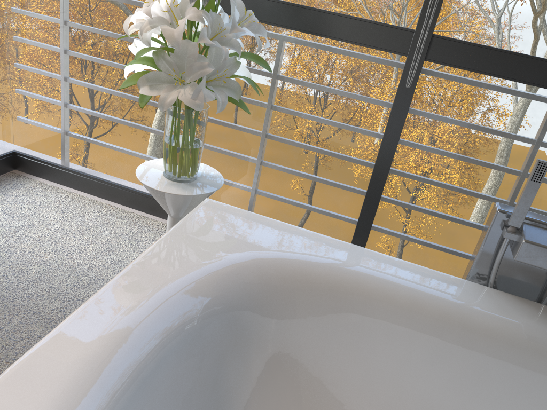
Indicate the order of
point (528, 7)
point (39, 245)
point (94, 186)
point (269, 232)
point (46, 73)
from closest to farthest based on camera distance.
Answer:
point (269, 232) → point (39, 245) → point (94, 186) → point (528, 7) → point (46, 73)

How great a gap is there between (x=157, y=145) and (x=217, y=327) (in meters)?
14.4

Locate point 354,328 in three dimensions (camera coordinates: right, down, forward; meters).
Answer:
(0.22, 0.34, 1.25)

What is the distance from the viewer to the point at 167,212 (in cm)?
169

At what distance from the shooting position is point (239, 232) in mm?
1340

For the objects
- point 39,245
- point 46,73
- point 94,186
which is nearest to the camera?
point 39,245

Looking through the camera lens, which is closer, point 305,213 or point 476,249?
point 476,249

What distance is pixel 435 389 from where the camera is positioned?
1.22m

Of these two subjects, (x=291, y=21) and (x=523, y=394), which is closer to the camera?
(x=523, y=394)

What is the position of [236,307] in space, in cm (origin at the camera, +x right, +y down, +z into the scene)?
(-9, 26, 116)

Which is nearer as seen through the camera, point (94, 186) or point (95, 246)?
point (95, 246)

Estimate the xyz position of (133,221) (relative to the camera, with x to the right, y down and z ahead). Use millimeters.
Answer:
(-666, 100, 2251)

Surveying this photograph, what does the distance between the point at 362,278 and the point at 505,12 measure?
2.63 metres

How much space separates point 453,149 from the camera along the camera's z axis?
95.7 feet

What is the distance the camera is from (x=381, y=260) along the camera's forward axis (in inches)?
53.0

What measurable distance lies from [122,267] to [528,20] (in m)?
2.84

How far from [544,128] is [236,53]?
3.94m

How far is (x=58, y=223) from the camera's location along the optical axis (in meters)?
2.11

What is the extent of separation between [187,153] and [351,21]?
2.54 feet

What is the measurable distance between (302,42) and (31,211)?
3744 mm

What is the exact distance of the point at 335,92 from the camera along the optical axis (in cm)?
517

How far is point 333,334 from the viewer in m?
1.26

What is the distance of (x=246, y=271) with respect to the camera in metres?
1.21
